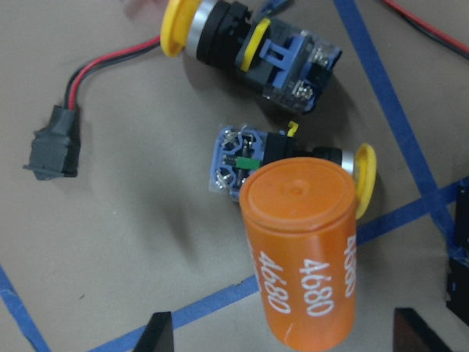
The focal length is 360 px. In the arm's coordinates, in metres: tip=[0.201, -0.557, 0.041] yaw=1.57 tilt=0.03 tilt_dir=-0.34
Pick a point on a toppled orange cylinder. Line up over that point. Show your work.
Toppled orange cylinder: pixel (300, 257)
Going straight down, the gripper lands at: (279, 318)
Error right in the picture ≈ 0.006 m
Error up in the picture ≈ 0.035 m
Picture right, in the arm's axes = (cos(yaw), sin(yaw)) = (cos(1.57), sin(1.57)) = (0.001, 1.000)
Picture up, in the arm's axes = (-sin(yaw), cos(yaw)) = (-1.000, 0.001)
Move = error right × picture right + error up × picture up = 0.006 × (0.001, 1.000) + 0.035 × (-1.000, 0.001) = (-0.035, 0.006) m
Goal = tip + move = (0.201, -0.557) + (-0.035, 0.006) = (0.166, -0.551) m
Distance to move = √((-0.035)² + 0.006²) = 0.036 m
Lined up before the move (within 0.02 m)? 0.036 ≥ 0.02, so no
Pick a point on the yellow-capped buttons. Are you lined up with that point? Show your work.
Yellow-capped buttons: pixel (242, 47)
Going straight down, the gripper lands at: (279, 318)
Error right in the picture ≈ -0.015 m
Error up in the picture ≈ 0.118 m
Picture right, in the arm's axes = (cos(yaw), sin(yaw)) = (cos(1.57), sin(1.57)) = (0.001, 1.000)
Picture up, in the arm's axes = (-sin(yaw), cos(yaw)) = (-1.000, 0.001)
Move = error right × picture right + error up × picture up = -0.015 × (0.001, 1.000) + 0.118 × (-1.000, 0.001) = (-0.118, -0.015) m
Goal = tip + move = (0.201, -0.557) + (-0.118, -0.015) = (0.083, -0.572) m
Distance to move = √((-0.118)² + (-0.015)²) = 0.119 m
Lined up (within 0.02 m)? 0.119 ≥ 0.02, so no
